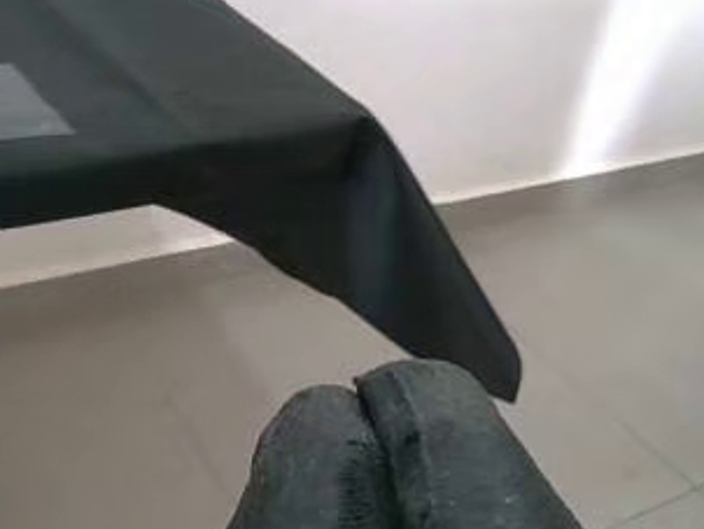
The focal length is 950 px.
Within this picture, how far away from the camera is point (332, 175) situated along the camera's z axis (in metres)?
0.344

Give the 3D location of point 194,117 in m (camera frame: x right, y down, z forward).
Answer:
(-0.054, -0.050, 0.321)

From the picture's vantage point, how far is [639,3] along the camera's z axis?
5.194ft

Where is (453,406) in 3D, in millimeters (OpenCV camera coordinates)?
(9, 12, 82)

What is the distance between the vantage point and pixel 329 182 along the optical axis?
1.130ft

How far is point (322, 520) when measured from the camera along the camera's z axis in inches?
2.68

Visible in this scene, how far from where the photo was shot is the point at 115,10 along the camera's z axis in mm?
389

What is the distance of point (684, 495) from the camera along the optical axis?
1200 millimetres

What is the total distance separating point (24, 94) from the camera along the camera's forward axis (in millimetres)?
319

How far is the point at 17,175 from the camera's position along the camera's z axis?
27.4cm

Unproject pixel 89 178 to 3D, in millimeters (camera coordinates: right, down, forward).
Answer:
(-81, -26, 286)

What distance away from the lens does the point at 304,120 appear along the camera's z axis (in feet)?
1.099
